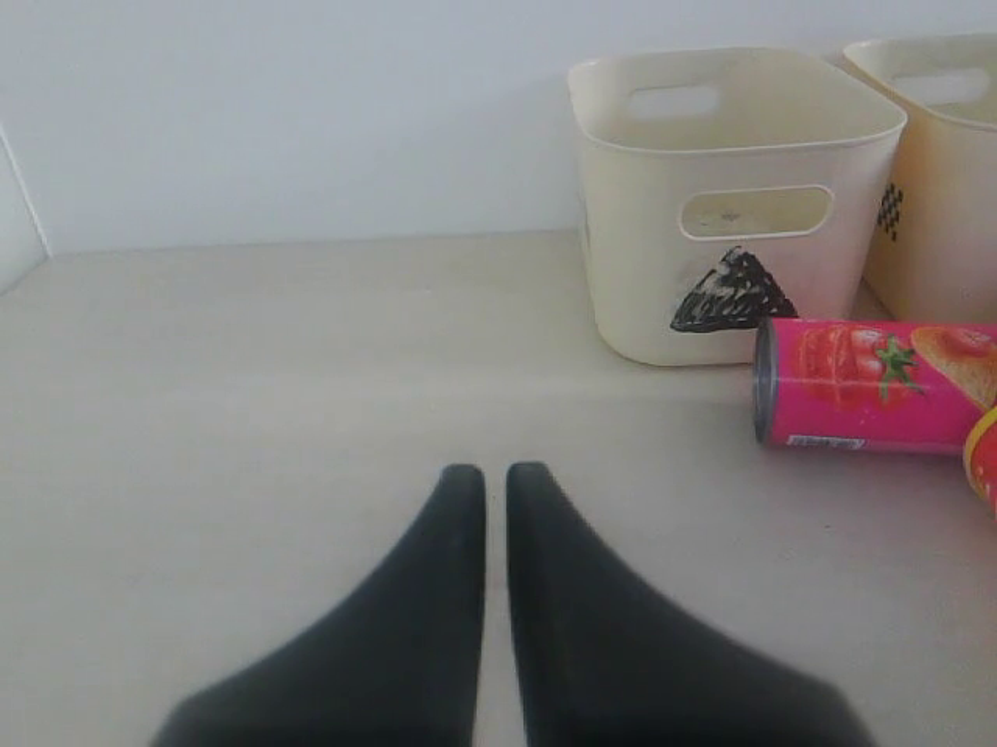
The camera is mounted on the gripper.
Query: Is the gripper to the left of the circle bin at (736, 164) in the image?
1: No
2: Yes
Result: 2
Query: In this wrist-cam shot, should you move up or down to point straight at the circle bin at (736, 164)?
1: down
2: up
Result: 2
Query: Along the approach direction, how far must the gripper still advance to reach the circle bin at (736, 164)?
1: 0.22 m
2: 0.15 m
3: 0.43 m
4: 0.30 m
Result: 4
